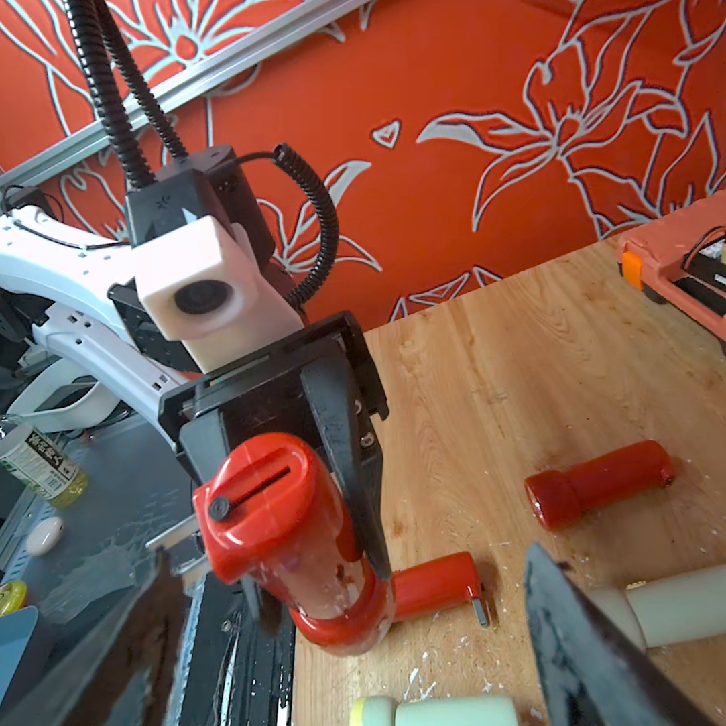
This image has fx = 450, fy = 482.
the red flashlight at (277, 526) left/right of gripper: Left
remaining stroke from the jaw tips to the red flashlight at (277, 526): 22mm
